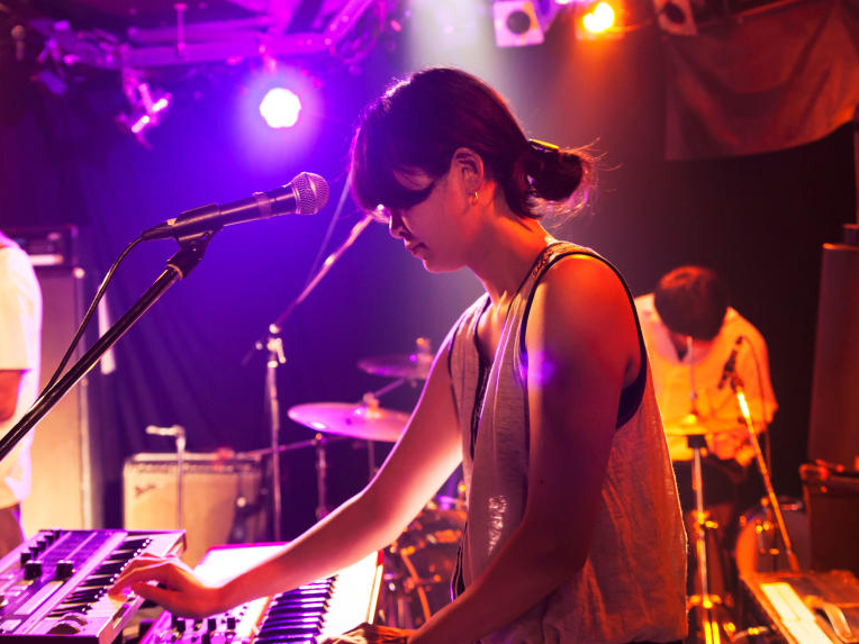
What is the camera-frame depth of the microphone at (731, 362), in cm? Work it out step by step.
Edge pixels: (744, 336), (728, 388)
Real size across the view ~ 27.8 cm
Size in the image = sqrt((744 - 728)**2 + (388 - 336)**2) = 54 px
Focal length ~ 920 px
Distance = focal length * real size / size in the image = 920 * 27.8 / 54 = 473.6 cm
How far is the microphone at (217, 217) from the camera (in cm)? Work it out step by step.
Edge pixels: (143, 231), (328, 198)
Real size across the view ~ 33.3 cm
Size in the image = sqrt((328 - 143)**2 + (231 - 198)**2) = 188 px
Distance = focal length * real size / size in the image = 920 * 33.3 / 188 = 163.0 cm
